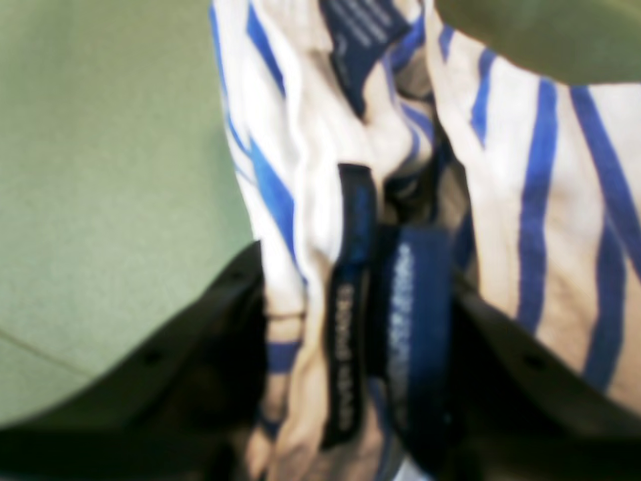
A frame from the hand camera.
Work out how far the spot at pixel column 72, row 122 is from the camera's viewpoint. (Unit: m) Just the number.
0.156
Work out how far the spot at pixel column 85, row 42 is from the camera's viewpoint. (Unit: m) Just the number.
0.152
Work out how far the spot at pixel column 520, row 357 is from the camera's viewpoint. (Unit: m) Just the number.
0.064
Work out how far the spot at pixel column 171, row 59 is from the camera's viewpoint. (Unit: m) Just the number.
0.148
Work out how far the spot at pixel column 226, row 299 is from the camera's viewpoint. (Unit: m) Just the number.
0.086
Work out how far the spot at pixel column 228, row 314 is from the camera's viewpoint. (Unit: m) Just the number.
0.081
